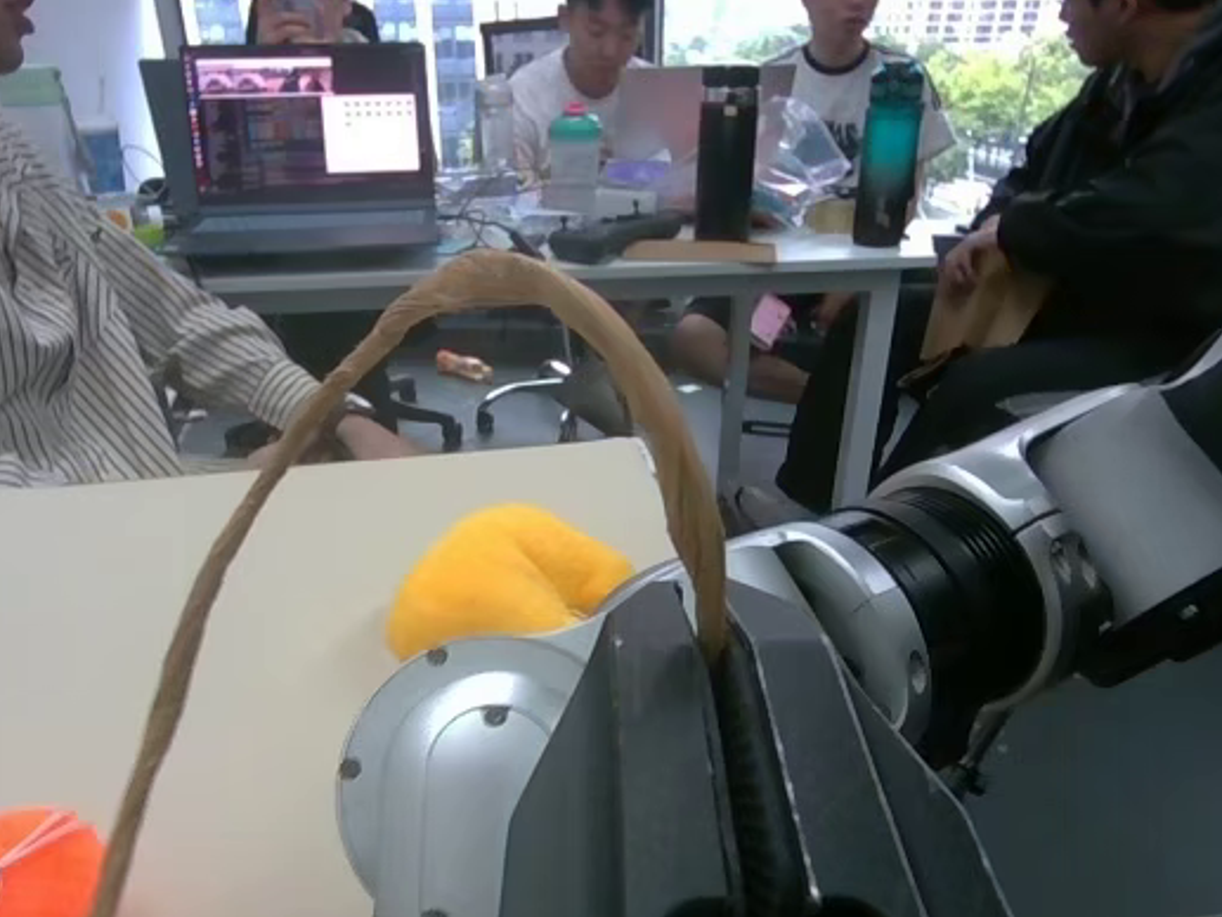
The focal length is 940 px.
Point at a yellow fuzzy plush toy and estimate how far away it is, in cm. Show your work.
Location: (511, 570)
Edges: (400, 592), (614, 552)
Apparent size = √((614 - 400)² + (592 - 552)²) = 218 px
Real size ≈ 9.8 cm
Depth = focal length × real size / apparent size = 940 × 9.8 / 218 = 42.3 cm
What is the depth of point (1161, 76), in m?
1.229
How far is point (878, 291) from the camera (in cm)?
127.0
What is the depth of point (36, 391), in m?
0.968
